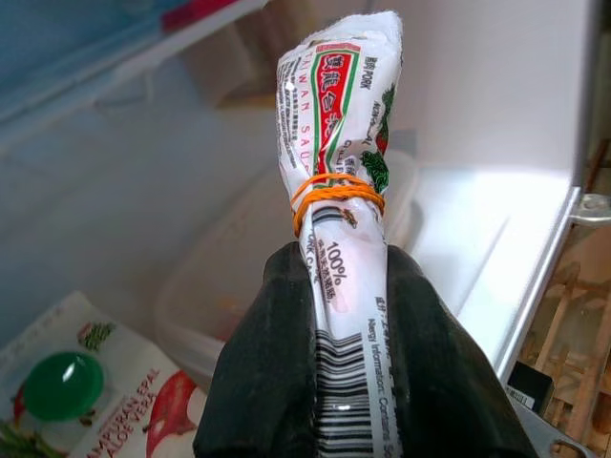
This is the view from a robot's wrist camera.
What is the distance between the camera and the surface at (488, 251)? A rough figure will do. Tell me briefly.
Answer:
About 27 cm.
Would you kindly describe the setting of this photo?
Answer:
It appears to be the inside of an open refrigerator or freezer, with pale walls and plastic containers.
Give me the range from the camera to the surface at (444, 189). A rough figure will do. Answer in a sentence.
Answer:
That's 32 cm.
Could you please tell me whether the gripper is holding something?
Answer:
Yes, the gripper is holding a printed white package between its dark fingers.
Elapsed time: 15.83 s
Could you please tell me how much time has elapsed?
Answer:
The elapsed time is 15.83 s.
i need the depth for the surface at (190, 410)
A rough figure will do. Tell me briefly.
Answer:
Roughly 21 cm from the viewpoint.
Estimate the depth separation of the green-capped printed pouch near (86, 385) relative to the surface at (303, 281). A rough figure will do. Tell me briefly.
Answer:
Just about 11 cm.
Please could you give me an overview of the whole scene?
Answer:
Two dark gripper fingers hold a long white printed package with an orange band around it. Behind it are pale, translucent plastic containers in what looks like an open fridge or freezer, and a printed carton or pouch with a green cap sits at the lower left. Some wooden slats can be seen at the right edge.
